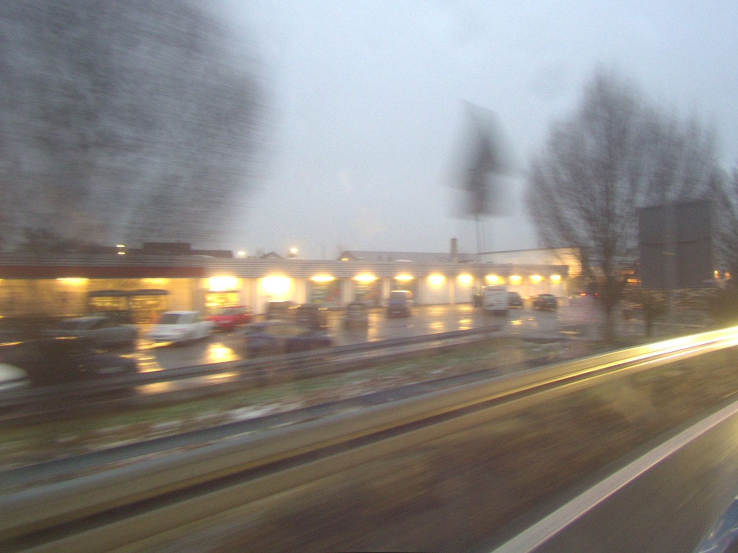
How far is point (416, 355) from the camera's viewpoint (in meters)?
18.2

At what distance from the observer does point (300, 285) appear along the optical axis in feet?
140

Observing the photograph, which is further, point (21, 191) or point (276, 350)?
point (276, 350)

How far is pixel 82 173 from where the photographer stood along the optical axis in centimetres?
409

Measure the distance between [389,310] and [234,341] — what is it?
66.2 feet

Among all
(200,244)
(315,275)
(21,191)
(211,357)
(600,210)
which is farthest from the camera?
(315,275)

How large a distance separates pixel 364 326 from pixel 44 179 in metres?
24.6

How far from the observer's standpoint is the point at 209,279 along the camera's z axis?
37.9m

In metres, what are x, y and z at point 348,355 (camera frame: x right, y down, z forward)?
(-0.76, 2.94, 17.78)

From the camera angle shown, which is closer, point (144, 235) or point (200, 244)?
point (144, 235)

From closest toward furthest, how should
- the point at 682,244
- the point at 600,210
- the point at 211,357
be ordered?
the point at 682,244
the point at 600,210
the point at 211,357

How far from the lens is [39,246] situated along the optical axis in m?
4.51

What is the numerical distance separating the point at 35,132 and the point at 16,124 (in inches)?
9.7

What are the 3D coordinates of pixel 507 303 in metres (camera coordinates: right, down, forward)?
(10.97, 2.05, 35.95)

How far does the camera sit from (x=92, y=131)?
13.1 ft

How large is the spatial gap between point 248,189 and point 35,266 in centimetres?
255

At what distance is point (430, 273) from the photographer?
51.7m

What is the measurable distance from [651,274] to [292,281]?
1380 inches

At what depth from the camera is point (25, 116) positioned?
379 centimetres

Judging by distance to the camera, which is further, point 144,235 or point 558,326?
point 558,326

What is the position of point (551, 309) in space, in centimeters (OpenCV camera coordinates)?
(1611, 280, 3991)

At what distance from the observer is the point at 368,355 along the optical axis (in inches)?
690

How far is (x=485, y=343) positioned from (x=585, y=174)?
11.6 m
